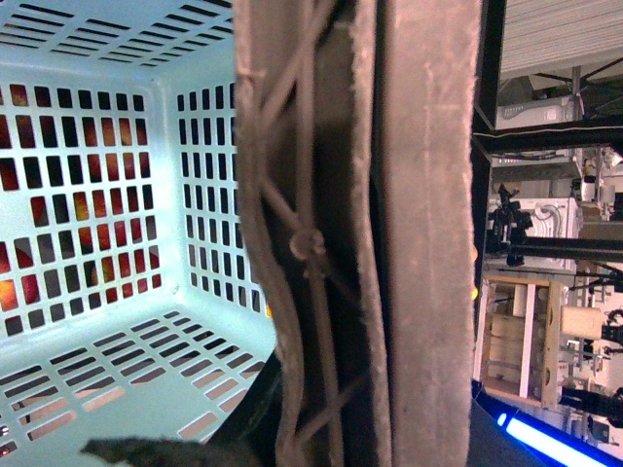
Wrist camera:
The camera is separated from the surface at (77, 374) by 26.6 centimeters.
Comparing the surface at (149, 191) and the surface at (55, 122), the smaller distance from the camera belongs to the surface at (55, 122).
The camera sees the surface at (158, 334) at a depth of 31.4 centimeters.
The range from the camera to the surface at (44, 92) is 25.8 centimeters.
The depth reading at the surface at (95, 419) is 23.1 centimeters.
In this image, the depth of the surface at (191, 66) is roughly 28.5 centimeters.
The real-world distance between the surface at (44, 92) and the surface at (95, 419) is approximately 21.4 centimeters.
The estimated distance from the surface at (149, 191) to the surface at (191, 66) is 10.9 centimeters.
